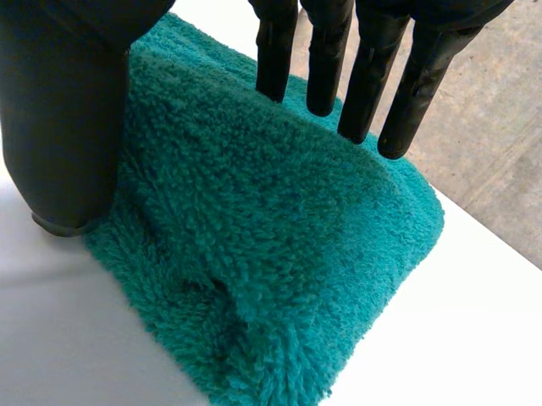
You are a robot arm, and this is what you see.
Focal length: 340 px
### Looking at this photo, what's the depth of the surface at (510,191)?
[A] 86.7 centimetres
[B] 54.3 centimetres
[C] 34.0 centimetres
B

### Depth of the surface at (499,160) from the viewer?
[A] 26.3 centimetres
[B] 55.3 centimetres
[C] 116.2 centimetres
B

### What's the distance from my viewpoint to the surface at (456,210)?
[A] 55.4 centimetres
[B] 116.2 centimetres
A

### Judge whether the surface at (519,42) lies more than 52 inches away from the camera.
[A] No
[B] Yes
A

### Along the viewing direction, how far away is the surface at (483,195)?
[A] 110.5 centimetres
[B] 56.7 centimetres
B

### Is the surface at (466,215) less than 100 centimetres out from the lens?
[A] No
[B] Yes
B

